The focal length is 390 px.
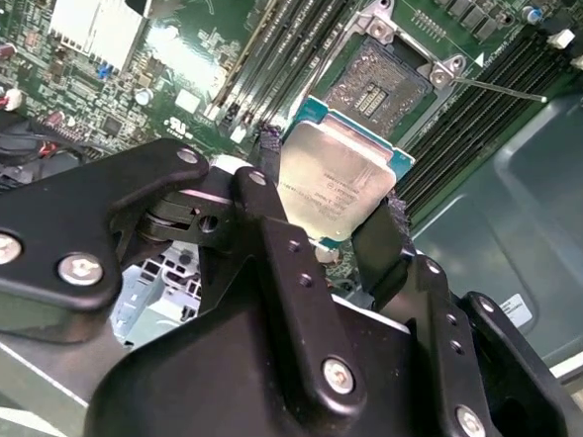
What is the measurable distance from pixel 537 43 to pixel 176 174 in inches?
8.41

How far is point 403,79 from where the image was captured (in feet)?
0.77

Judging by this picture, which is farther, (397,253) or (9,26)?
(9,26)

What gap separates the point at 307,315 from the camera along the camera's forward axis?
2.75 inches

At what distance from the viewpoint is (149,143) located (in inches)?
3.91

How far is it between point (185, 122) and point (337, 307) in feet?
0.69

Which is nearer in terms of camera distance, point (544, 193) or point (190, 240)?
point (190, 240)

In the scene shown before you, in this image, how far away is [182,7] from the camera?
221 millimetres

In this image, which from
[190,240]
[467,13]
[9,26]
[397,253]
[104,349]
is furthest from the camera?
[9,26]

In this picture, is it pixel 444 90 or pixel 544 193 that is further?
pixel 444 90

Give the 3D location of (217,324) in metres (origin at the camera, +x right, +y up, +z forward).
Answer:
(-0.013, -0.018, 0.068)

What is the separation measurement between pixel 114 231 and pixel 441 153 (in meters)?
0.23

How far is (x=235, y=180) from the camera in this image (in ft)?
0.36

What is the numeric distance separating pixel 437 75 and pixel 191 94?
15.2 cm

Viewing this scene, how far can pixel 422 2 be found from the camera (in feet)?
0.69

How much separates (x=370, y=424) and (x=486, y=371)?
0.168 feet

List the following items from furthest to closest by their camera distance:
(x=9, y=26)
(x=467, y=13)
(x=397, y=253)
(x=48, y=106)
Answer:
(x=48, y=106), (x=9, y=26), (x=467, y=13), (x=397, y=253)

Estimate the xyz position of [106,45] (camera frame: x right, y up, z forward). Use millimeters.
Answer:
(-109, 102, 229)

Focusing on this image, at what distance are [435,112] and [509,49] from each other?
5.2 centimetres

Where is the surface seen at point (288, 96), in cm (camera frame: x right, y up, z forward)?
(-0.2, 7.6, 24.4)

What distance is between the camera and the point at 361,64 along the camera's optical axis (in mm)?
230

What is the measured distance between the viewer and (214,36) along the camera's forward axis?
22.9cm

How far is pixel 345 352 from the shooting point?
2.63 inches
